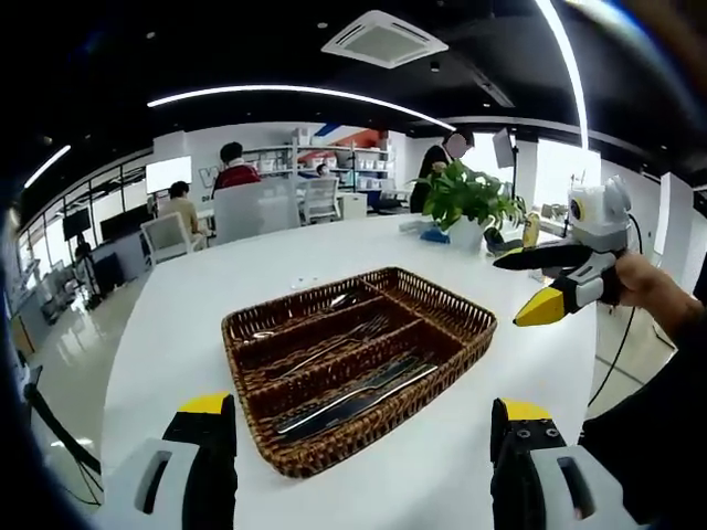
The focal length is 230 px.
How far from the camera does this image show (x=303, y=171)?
12.754 feet

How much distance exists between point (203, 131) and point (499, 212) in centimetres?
501.9

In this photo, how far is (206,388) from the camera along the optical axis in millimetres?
239

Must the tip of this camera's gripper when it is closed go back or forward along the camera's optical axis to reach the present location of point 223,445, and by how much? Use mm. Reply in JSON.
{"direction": "back", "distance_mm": 66}

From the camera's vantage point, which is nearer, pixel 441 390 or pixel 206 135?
pixel 441 390

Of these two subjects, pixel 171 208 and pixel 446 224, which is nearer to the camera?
pixel 446 224

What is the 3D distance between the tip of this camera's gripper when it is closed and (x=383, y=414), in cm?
10.0

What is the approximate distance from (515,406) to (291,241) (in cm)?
87.9

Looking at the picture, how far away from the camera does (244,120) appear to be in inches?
124.72

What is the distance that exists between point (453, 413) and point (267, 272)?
0.55 metres

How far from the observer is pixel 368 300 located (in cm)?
42.4

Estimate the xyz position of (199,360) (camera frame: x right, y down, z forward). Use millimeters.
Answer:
(-261, 122, 284)

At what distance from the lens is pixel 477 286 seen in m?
0.52

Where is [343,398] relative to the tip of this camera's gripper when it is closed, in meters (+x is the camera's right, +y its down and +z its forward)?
(-0.024, 0.084, 0.125)

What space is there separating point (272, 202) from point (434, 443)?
120.2cm

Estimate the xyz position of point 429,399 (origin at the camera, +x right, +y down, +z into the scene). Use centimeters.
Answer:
(7.3, 13.4, 23.9)

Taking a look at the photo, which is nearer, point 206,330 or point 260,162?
point 206,330

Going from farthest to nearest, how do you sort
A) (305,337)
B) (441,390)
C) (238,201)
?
1. (238,201)
2. (305,337)
3. (441,390)

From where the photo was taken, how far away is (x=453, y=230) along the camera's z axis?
30.82 inches

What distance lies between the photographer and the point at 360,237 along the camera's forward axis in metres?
0.90

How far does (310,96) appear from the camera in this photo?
3218 mm

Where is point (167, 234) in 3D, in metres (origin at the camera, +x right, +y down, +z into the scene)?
(-1.661, -0.406, 1.399)

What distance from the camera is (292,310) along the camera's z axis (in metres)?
0.38

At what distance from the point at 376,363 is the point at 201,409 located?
24.5 cm

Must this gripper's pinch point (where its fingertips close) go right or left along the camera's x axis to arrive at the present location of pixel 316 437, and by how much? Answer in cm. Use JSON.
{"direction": "left", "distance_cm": 4.7}

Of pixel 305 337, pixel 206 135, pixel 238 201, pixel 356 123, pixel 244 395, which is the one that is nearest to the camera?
pixel 244 395

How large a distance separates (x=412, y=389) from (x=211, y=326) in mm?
372
